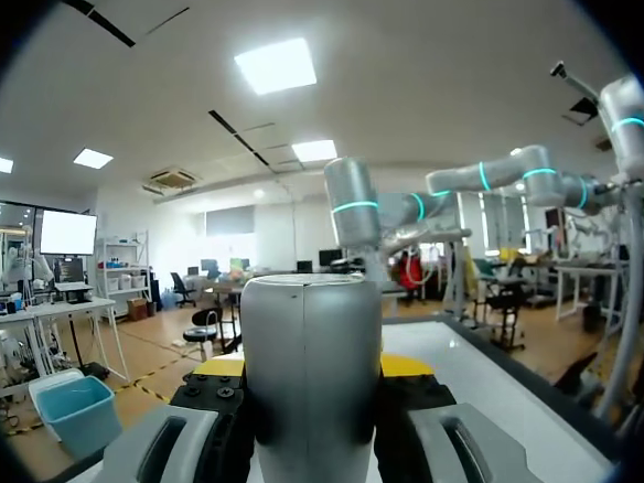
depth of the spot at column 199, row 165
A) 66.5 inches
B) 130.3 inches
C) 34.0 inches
B)
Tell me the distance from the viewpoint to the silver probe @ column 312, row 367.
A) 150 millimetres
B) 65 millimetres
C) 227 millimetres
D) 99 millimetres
B)
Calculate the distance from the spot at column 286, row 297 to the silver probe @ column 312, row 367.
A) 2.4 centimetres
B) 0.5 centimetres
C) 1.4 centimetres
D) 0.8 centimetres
A)
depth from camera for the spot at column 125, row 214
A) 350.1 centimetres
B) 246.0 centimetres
A)
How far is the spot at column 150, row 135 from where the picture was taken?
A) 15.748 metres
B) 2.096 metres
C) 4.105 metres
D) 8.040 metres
B)
